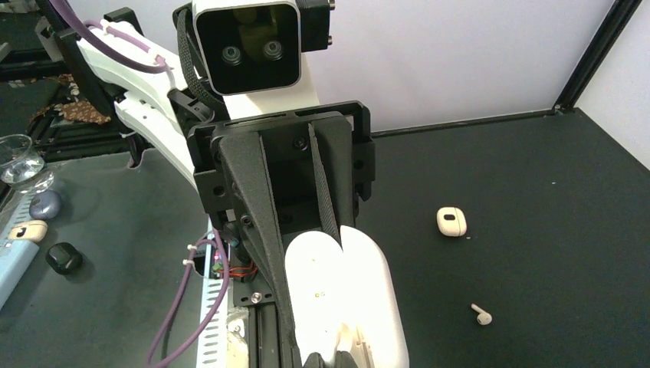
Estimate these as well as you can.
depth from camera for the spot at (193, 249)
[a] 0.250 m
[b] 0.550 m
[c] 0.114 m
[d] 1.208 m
b

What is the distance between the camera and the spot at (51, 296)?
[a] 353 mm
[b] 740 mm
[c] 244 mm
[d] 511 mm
d

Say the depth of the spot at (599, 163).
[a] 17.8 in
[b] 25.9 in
b

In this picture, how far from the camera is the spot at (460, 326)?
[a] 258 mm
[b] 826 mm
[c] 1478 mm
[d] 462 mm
d

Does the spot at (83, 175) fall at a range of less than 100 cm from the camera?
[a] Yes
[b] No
a

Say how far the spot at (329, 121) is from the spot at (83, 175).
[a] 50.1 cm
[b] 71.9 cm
b

